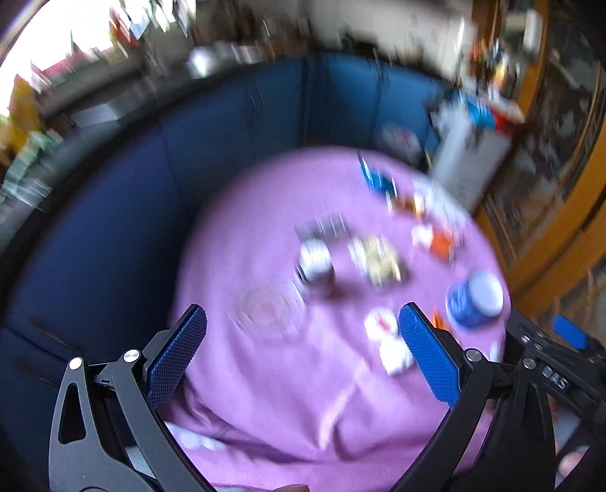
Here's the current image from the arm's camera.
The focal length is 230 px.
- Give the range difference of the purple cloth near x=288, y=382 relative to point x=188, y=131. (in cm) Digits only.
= -15.2
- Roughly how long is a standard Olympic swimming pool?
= An Olympic swimming pool is 50 metres long.
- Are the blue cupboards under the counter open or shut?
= The blue cupboards look shut.
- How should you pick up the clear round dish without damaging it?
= I should grip it gently by its rim and keep it level, in case it is breakable.
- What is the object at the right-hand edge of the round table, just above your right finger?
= It is a blue cylindrical container with a white end.
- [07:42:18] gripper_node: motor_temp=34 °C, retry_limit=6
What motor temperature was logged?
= The logged motor temperature was 34 °C.
